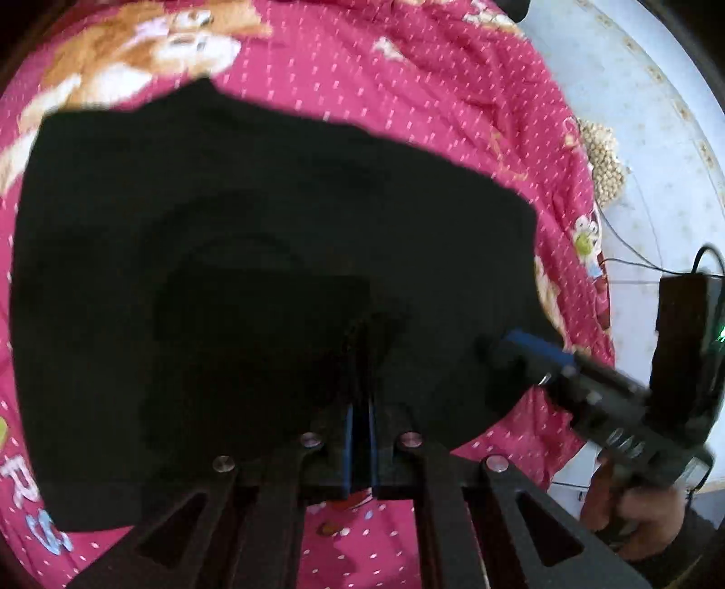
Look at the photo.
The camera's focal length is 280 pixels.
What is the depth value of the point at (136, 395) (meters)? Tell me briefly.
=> 0.083 m, roughly.
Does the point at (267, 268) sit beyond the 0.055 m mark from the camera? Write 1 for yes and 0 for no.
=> 1
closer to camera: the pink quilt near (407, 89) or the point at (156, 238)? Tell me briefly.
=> The point at (156, 238), I think.
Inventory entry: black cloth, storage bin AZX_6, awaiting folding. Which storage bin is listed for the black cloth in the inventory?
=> The inventory lists the black cloth under storage bin AZX_6.
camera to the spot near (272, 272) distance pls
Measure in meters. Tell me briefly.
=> Roughly 0.119 m from the viewpoint.
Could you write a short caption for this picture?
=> Gripper jaws reach toward dark fabric laid on a bright pink polka-dot sheet with cartoon prints.
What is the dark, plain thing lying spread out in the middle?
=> A piece of black cloth
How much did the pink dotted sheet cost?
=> The photo doesn't show what the sheet cost, so I can't tell.
